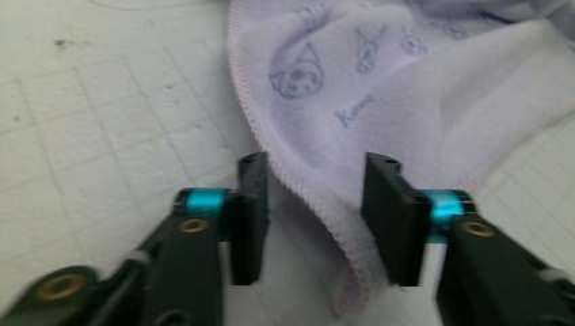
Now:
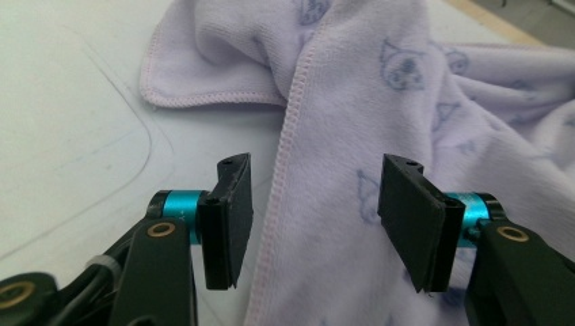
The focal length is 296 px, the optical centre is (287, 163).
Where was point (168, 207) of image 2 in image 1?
on the gripper
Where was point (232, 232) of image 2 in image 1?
on the gripper
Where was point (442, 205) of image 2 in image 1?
on the gripper
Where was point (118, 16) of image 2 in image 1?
out of view
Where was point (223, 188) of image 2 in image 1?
on the gripper
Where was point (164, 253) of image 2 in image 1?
on the gripper
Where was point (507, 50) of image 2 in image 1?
out of view
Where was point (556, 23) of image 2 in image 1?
out of view
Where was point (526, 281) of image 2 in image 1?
on the gripper
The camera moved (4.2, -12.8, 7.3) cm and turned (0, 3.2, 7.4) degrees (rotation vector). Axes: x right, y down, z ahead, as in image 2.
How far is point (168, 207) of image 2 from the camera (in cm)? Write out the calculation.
Same point in image 1: it moves with the camera, so can't triangulate
Estimated depth ≈ 7.8 cm
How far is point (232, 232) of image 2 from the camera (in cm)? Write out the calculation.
Same point in image 1: it moves with the camera, so can't triangulate
Estimated depth ≈ 7.5 cm
